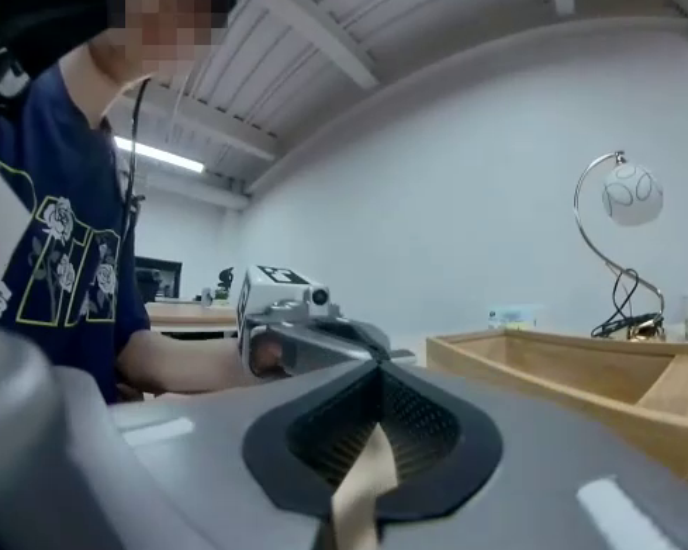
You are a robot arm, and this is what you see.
9.3 feet: is the spot at pixel 335,206 farther than that from the camera? (Y/N)
N
Quick one: depth of the spot at pixel 479,217? Measure in feet. Digits only.
3.4
Out of the spot at pixel 269,176 and the spot at pixel 241,135, which is closer in?
spot at pixel 241,135
